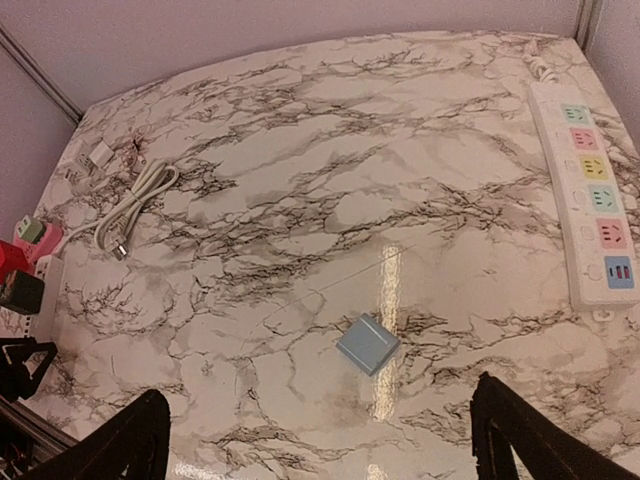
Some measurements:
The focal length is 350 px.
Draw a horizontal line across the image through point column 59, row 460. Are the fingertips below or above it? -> above
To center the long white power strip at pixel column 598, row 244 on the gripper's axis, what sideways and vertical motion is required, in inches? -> 11.1 inches to the right / 1.3 inches down
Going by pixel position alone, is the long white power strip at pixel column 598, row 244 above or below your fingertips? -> above
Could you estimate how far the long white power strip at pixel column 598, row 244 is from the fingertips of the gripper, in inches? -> 13.0 inches
